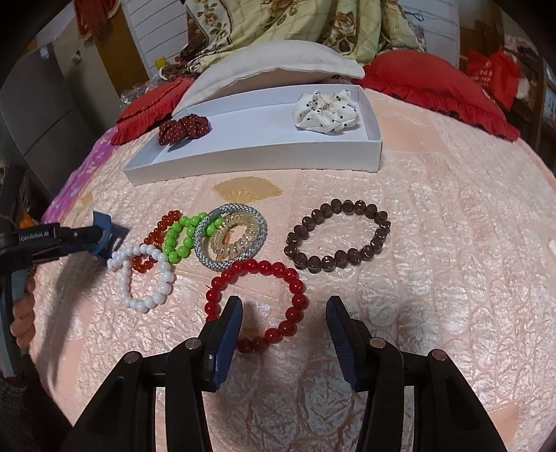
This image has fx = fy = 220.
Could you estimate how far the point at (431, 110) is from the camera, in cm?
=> About 27.8 centimetres.
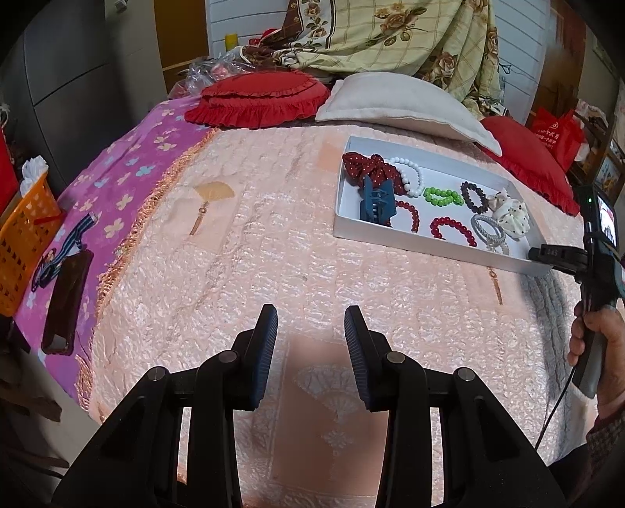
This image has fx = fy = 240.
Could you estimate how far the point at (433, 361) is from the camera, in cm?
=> About 18.2 centimetres.
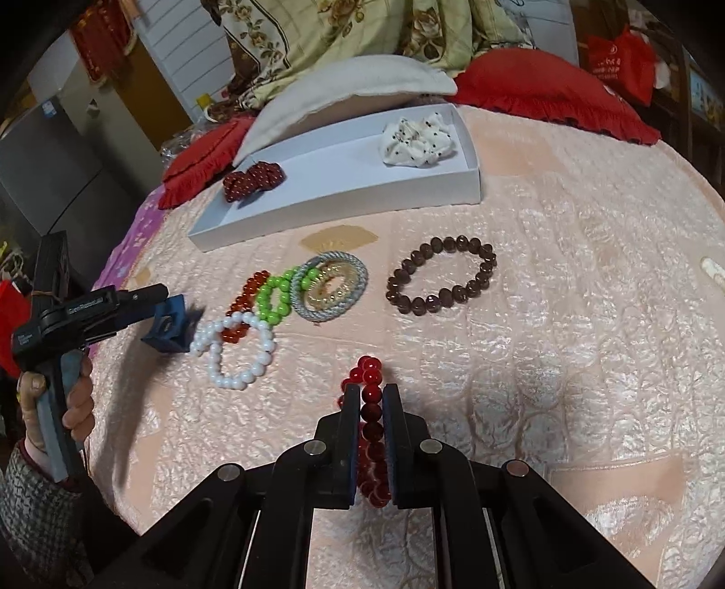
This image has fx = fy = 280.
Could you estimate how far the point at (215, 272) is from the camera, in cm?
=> About 27.5 centimetres.
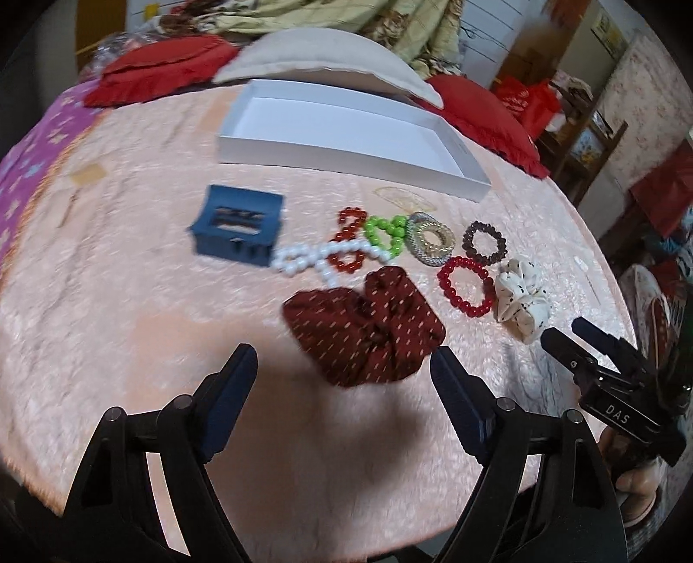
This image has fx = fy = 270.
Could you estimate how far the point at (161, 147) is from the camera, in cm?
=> About 23.3 centimetres.
